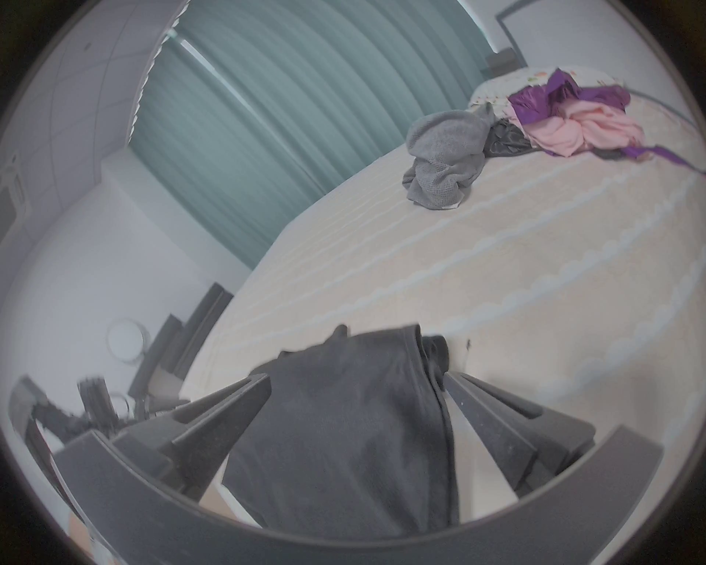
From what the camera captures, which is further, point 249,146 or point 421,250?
point 249,146

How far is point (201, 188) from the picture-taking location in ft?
5.380

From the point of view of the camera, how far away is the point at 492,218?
0.641ft

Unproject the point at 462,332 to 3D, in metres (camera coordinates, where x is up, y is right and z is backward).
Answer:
(-0.042, 0.093, -0.144)

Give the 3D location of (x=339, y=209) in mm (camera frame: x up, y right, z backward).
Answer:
(269, -48, -681)

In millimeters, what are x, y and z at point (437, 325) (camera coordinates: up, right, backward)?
(-40, 78, -164)

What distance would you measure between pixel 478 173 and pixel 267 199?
73.53 inches

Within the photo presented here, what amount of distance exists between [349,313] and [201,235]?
2.665 m

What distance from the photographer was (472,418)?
0.061m

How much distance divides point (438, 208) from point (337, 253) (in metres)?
0.225

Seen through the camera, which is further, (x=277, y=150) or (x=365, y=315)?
(x=277, y=150)

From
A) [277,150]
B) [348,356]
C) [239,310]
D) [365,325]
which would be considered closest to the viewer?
[348,356]

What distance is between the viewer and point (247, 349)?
1.323ft

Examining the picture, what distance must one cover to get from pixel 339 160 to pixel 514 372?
162.0 centimetres

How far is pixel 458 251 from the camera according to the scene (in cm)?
20.1

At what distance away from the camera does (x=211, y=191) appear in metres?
1.671

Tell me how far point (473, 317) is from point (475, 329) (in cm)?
1.2

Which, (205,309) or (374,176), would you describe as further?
(205,309)

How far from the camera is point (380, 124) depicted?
3.619ft

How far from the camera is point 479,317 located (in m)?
0.142

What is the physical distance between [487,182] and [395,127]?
4.164 ft

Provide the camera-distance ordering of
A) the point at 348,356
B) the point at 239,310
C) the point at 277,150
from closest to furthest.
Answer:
the point at 348,356 < the point at 239,310 < the point at 277,150

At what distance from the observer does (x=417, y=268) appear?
22.8cm
